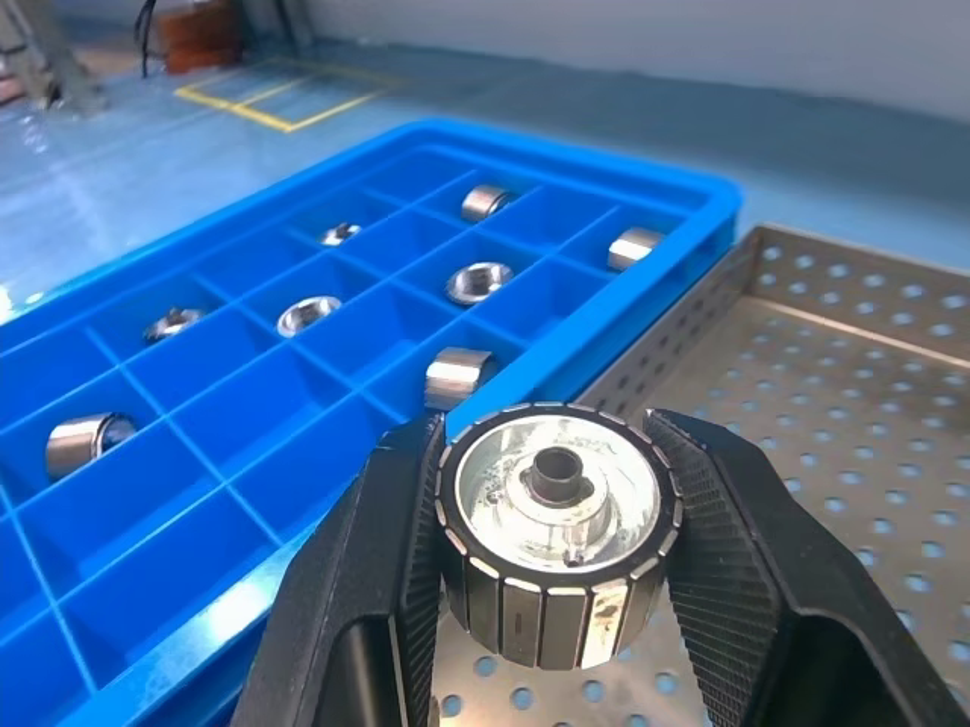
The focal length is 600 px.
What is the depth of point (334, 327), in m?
0.285
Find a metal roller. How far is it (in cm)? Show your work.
Position in the image: (459, 371)
Edges: (424, 400), (482, 351)
Size in pixels = √((482 - 424)² + (400 - 351)²) = 76 px
Real size ≈ 3.2 cm
Distance = focal length × real size / size in pixels = 600 × 3.2 / 76 = 25.3 cm
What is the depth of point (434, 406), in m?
0.256
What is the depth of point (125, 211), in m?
0.539
